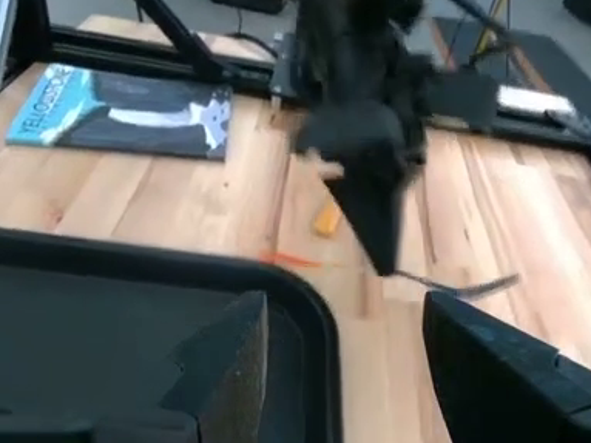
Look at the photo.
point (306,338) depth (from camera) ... 14 in
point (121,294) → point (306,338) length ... 6 in
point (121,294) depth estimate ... 15 in
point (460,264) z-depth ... 18 in
